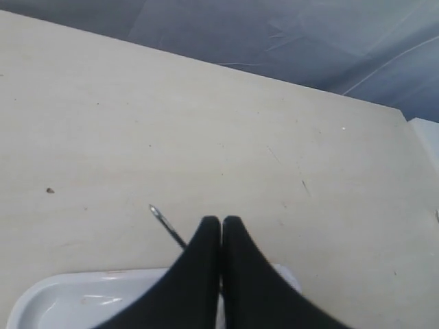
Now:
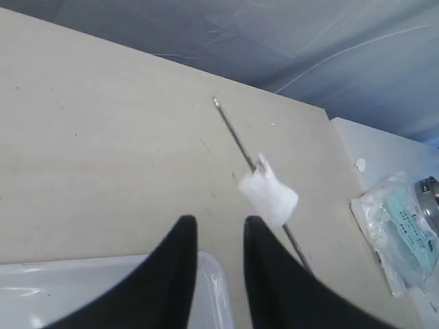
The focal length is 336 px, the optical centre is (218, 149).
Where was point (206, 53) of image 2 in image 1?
[269, 59]
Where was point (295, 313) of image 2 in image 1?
on the gripper
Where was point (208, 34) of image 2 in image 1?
[270, 39]
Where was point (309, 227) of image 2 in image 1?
[390, 239]
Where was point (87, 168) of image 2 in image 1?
[161, 178]
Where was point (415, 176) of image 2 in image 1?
out of view
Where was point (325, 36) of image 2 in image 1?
[399, 31]
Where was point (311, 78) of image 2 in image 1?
[383, 77]
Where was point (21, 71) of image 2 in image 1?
[100, 88]
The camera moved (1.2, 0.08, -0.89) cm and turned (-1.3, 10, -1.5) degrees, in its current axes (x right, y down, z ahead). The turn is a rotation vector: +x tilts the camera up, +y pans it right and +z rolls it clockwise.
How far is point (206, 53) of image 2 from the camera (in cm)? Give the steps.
In image 1: (269, 59)
Lens distortion: small
Without the rotation = (269, 59) rotated by (1.3, -10, 1.5) degrees = (213, 52)
Shift in x = 213 - 206 = 7 px, too small to triangulate
Estimated depth ≈ 71.4 cm
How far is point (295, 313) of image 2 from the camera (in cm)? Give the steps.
In image 1: it moves with the camera, so can't triangulate
Estimated depth ≈ 6.6 cm
